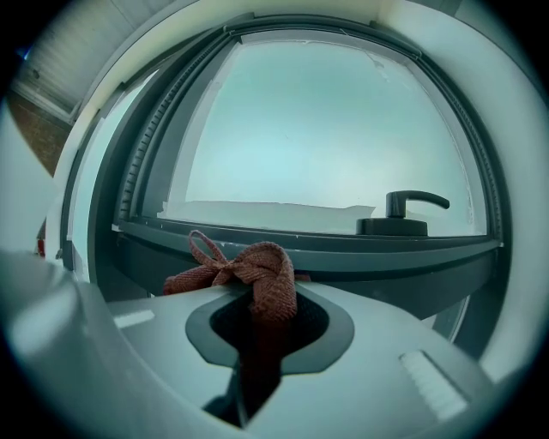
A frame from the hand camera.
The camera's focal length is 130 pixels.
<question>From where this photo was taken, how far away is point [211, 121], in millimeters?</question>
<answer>228 mm</answer>
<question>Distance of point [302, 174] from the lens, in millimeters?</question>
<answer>187 mm</answer>
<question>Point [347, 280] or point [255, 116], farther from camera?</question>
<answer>point [255, 116]</answer>
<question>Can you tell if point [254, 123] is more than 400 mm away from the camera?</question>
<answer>no</answer>
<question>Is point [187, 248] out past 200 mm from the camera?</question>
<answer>no</answer>
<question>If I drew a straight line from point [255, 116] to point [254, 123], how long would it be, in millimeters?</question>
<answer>19 mm</answer>
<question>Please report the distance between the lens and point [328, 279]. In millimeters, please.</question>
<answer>99 mm</answer>
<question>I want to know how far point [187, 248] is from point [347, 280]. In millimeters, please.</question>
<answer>149 mm</answer>
